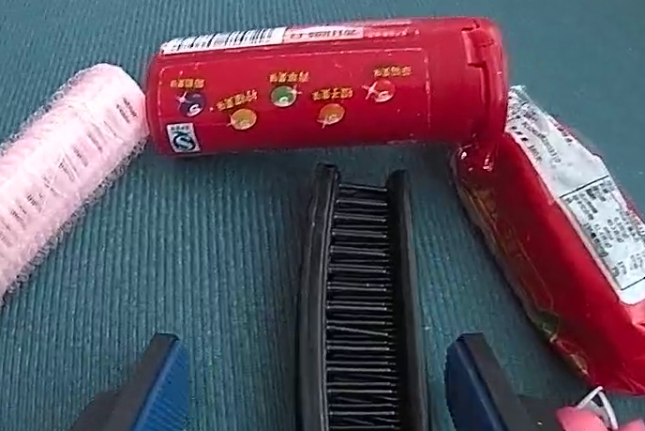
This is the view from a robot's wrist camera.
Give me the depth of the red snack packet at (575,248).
The red snack packet at (575,248) sits about 12.7 cm away.
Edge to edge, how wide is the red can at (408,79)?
About 3.0 cm across.
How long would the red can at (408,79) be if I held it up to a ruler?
Probably 8.9 cm.
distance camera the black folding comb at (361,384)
Estimated at 11.4 cm.
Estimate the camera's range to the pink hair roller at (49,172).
Its depth is about 12.3 cm.
